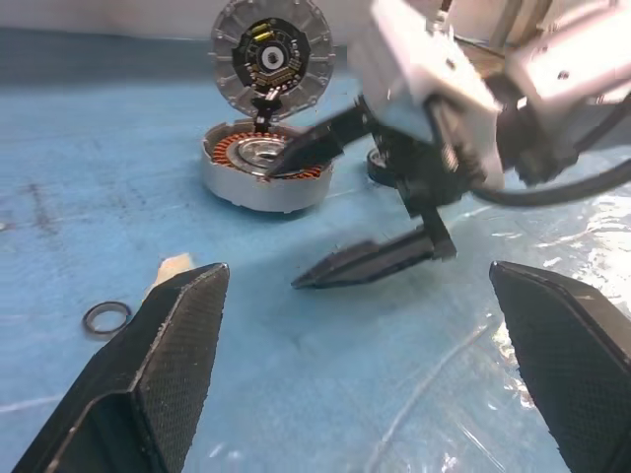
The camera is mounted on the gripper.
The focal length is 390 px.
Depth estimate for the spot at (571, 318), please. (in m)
approx. 0.07 m
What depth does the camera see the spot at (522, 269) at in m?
approx. 0.09 m
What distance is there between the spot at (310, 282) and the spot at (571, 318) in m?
approx. 0.15 m
